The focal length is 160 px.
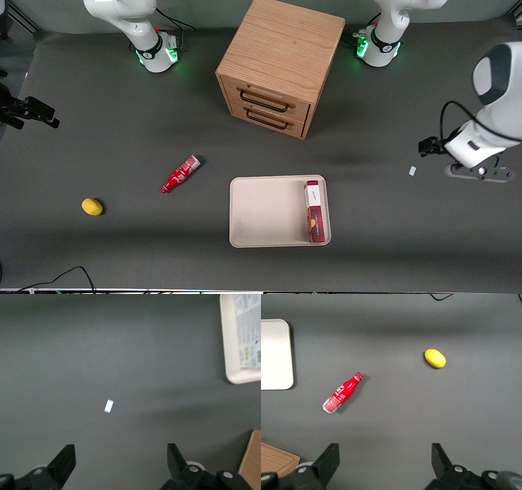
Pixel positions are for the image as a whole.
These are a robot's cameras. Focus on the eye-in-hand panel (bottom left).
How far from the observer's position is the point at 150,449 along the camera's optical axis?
51.5 cm

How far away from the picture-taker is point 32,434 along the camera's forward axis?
53.4 cm

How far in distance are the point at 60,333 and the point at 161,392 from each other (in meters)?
0.35

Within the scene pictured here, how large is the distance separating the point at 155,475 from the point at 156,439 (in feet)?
0.43

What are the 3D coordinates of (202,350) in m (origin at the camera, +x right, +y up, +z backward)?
(0.201, 0.123, -0.449)

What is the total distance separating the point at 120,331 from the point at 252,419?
1.553 ft

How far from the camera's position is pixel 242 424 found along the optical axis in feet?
1.57

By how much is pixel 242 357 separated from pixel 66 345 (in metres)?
0.51

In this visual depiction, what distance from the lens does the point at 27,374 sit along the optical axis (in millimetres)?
496

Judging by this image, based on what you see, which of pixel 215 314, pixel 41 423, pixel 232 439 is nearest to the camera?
pixel 215 314

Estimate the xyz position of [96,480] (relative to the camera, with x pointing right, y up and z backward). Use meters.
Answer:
(-0.125, -0.302, -0.551)

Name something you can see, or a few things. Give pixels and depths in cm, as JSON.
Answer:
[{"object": "tiny white scrap", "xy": [109, 406], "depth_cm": 49.7}]

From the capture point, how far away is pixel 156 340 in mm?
452

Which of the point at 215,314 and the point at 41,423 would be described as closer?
the point at 215,314

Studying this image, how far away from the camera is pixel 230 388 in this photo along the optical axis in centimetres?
46.2

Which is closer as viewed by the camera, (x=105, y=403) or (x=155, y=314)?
(x=155, y=314)

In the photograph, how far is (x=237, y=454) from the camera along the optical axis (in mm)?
498

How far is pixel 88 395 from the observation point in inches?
19.51
